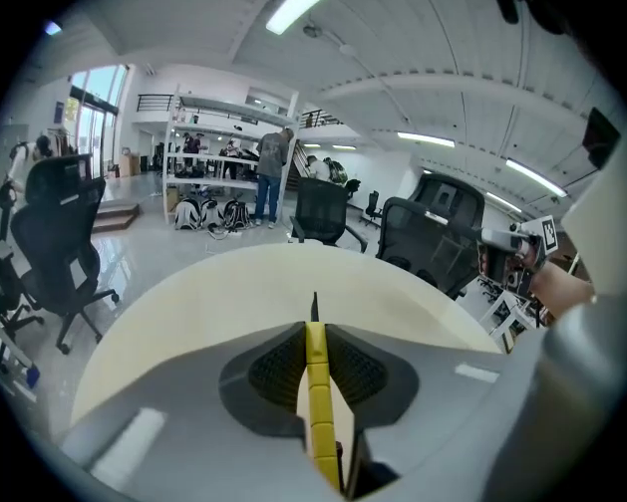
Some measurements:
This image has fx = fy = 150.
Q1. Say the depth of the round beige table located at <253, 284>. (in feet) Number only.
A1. 1.1

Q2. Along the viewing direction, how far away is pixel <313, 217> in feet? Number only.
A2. 4.2

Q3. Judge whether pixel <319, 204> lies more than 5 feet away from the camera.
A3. Nope.

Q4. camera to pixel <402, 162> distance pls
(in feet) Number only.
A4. 12.1

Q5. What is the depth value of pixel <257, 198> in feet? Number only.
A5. 7.7

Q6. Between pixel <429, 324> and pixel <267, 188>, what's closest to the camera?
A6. pixel <429, 324>

